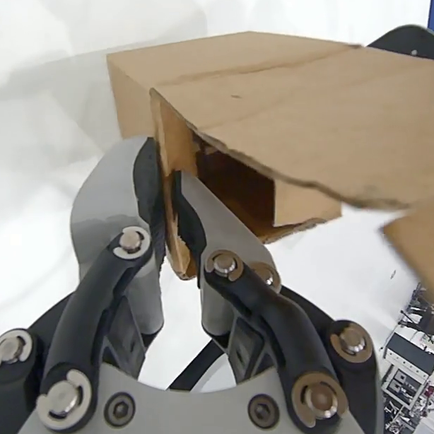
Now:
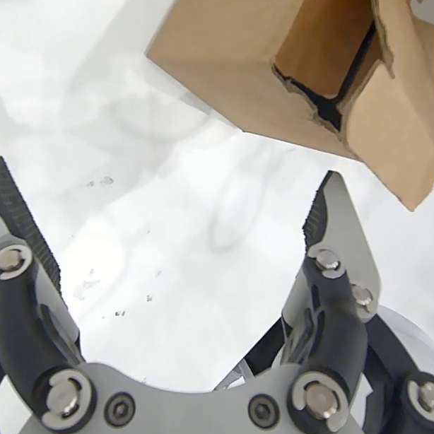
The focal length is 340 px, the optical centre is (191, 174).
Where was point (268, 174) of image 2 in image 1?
hidden
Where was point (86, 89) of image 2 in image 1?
out of view
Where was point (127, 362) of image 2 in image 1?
out of view
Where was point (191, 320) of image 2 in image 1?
hidden
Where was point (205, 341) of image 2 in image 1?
hidden
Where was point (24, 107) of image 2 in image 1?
out of view
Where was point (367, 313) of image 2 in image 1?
on the gripper
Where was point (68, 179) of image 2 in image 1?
out of view
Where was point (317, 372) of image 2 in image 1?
on the gripper
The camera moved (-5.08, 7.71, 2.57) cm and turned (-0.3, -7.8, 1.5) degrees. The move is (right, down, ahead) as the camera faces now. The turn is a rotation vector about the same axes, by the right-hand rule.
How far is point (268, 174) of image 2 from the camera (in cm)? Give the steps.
In image 1: hidden, so can't triangulate
Depth by eye ≈ 24.7 cm
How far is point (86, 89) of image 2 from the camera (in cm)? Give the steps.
In image 1: out of view, so can't triangulate
Depth by eye ≈ 15.5 cm
